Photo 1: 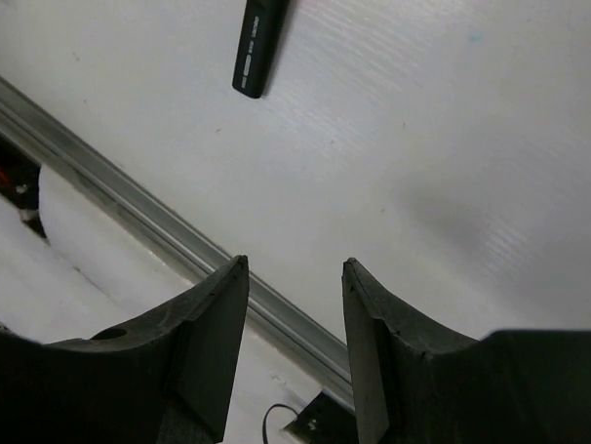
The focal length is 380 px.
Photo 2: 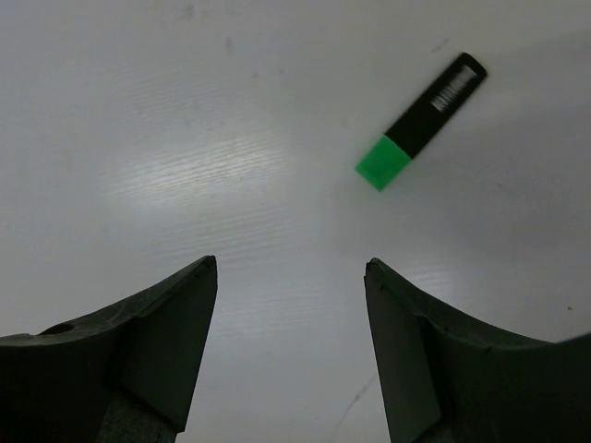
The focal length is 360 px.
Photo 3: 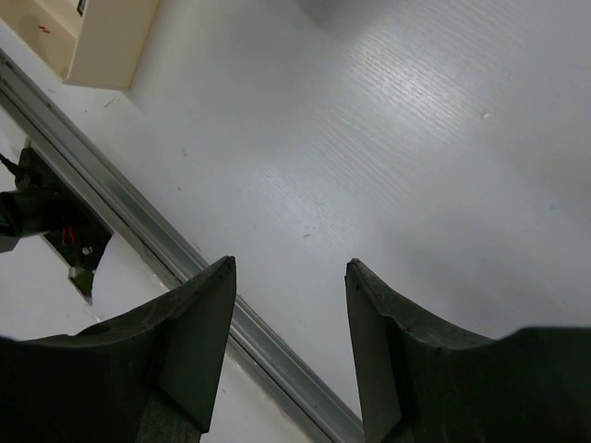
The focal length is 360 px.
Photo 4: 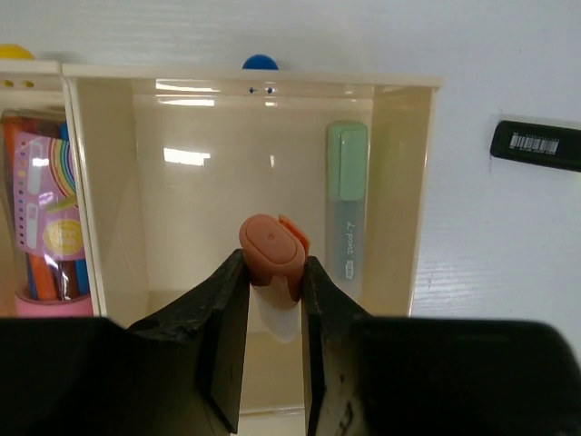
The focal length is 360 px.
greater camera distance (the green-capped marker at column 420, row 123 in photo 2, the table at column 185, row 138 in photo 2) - the table
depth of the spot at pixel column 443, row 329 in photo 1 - 3.1 in
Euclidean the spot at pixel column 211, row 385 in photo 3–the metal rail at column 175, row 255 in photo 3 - 13.3 in
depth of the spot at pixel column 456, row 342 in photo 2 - 2.6 in
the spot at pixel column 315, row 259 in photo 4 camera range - 5.3 in
